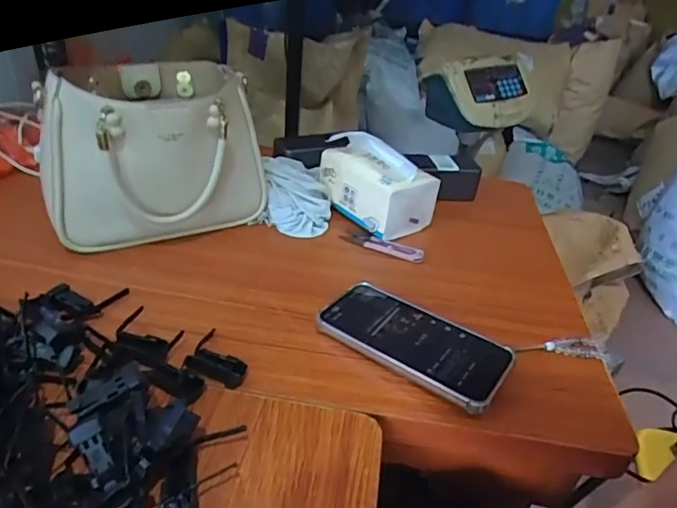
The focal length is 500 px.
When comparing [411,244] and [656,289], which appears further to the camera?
[656,289]

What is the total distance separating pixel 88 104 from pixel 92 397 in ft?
0.877

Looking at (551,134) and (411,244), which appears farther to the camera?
(551,134)

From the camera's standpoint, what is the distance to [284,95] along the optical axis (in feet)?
4.663

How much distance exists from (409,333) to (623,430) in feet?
0.604

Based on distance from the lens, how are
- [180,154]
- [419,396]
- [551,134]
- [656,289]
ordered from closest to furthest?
[419,396] < [180,154] < [656,289] < [551,134]

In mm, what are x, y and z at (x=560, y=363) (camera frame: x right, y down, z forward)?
(204, 100, 454)

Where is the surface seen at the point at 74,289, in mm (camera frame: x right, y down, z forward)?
(-255, 34, 480)

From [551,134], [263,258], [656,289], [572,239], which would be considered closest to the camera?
[263,258]

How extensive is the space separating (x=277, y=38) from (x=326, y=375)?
40.18 inches

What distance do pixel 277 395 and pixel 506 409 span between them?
18.9cm

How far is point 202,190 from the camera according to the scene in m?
0.530

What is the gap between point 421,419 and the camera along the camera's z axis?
1.280 feet

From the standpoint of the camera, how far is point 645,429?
0.759 metres

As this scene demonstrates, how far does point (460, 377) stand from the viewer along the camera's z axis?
403 mm

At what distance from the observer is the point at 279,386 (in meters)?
0.405

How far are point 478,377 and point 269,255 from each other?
0.265m

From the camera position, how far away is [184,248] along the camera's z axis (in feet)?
1.775

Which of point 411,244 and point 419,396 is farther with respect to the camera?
point 411,244

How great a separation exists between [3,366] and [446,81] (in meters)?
0.913

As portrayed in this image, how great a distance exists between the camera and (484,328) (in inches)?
19.21

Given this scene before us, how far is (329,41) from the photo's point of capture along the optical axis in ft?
3.991

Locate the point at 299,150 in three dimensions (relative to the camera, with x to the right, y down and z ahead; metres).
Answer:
(-0.055, -0.145, 0.693)
